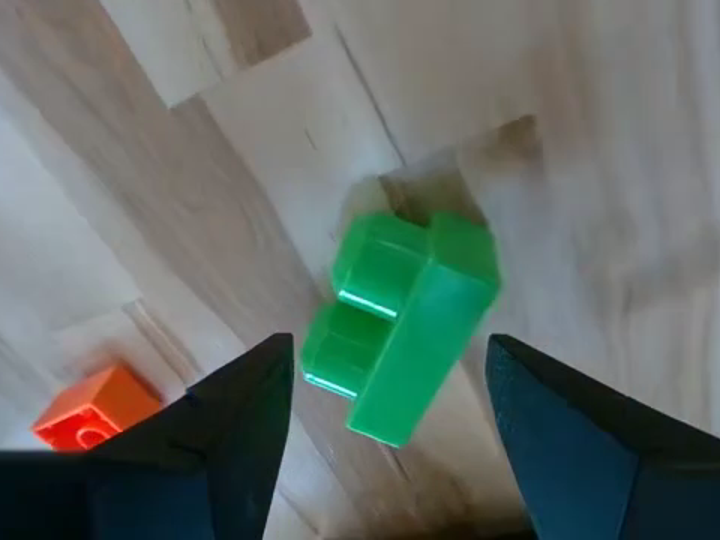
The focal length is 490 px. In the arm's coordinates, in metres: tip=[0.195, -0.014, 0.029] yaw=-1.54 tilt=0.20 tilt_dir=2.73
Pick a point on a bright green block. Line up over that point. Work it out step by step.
Bright green block: pixel (416, 279)
Going straight down, the gripper lands at: (400, 324)
Offset right in the picture ≈ 0.003 m
Offset up in the picture ≈ 0.012 m
Picture right, in the arm's axes = (cos(yaw), sin(yaw)) = (cos(-1.54), sin(-1.54)) = (0.031, -1.000)
Picture up, in the arm's axes = (-sin(yaw), cos(yaw)) = (1.000, 0.031)
Move = offset right · picture right + offset up · picture up = 0.003 · (0.031, -1.000) + 0.012 · (1.000, 0.031) = (0.012, -0.003) m
New position = tip + move = (0.195, -0.014) + (0.012, -0.003) = (0.207, -0.017) m
Length of the move = √(0.012² + (-0.003)²) = 0.012 m
Lined up before moving (within 0.02 m)? 0.012 < 0.02, so yes
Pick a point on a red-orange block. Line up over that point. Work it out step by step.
Red-orange block: pixel (108, 402)
Going straight down, the gripper lands at: (400, 324)
Offset right in the picture ≈ -0.097 m
Offset up in the picture ≈ -0.048 m
Picture right, in the arm's axes = (cos(yaw), sin(yaw)) = (cos(-1.54), sin(-1.54)) = (0.031, -1.000)
Picture up, in the arm's axes = (-sin(yaw), cos(yaw)) = (1.000, 0.031)
Move = offset right · picture right + offset up · picture up = -0.097 · (0.031, -1.000) + (-0.048) · (1.000, 0.031) = (-0.051, 0.096) m
New position = tip + move = (0.195, -0.014) + (-0.051, 0.096) = (0.144, 0.082) m
Length of the move = √((-0.051)² + 0.096²) = 0.109 m
Lined up before moving (within 0.02 m)? 0.109 ≥ 0.02, so no
